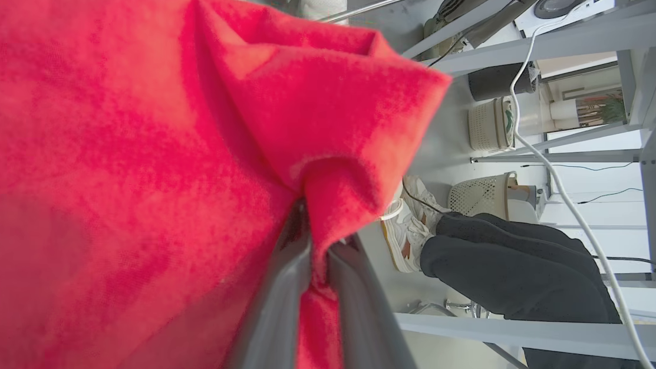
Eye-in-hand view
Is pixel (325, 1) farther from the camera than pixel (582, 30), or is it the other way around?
I'd go with pixel (325, 1).
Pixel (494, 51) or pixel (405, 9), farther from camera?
Pixel (405, 9) lies farther out.
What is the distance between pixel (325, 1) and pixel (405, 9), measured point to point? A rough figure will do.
Somewhere around 798 mm.
